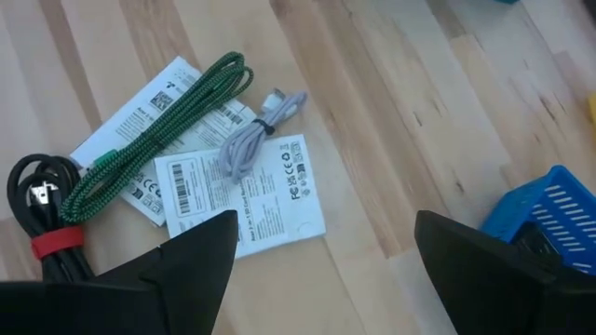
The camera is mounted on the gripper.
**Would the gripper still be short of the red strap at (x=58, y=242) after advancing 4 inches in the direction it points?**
no

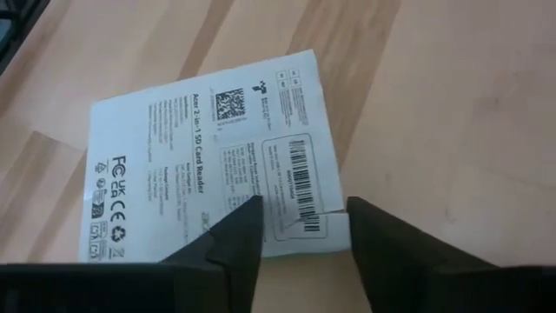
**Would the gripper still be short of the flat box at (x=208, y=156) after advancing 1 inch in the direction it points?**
no

